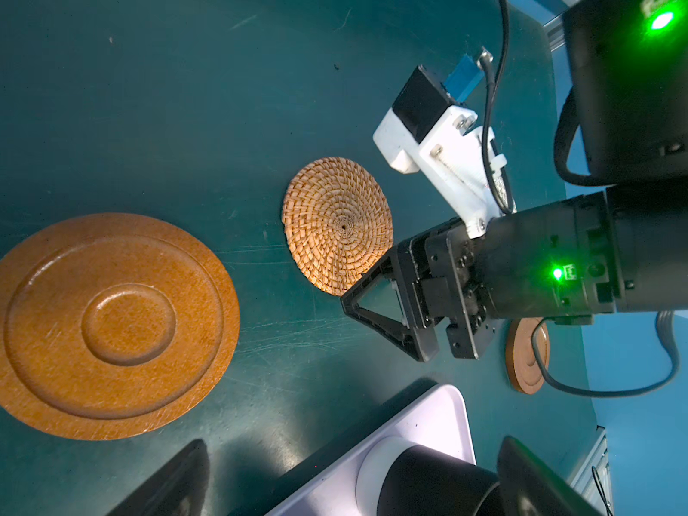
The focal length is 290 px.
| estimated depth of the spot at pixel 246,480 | 7.2 in |
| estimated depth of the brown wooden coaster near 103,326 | 5.8 in |
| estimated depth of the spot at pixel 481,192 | 6.7 in |
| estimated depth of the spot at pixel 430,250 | 6.1 in |
